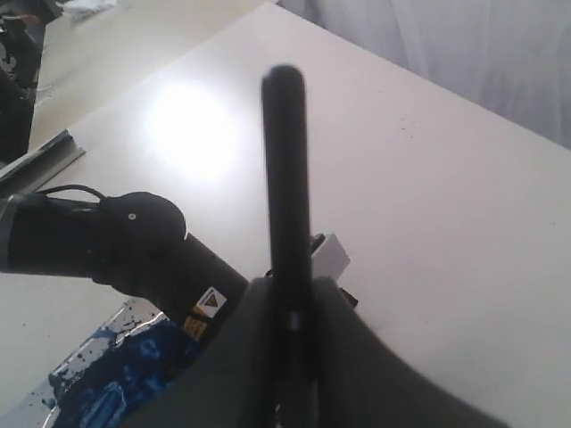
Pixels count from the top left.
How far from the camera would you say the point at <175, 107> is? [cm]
The depth is 88.4 centimetres.
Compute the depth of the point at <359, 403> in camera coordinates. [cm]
The point at <359, 403> sits about 6.4 centimetres away.
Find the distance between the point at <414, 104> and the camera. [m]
Close to 0.570 metres.
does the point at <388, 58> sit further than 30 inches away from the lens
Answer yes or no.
yes
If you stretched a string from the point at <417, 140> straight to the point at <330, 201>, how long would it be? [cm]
It's about 12.7 centimetres.
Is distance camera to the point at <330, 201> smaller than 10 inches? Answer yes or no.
no
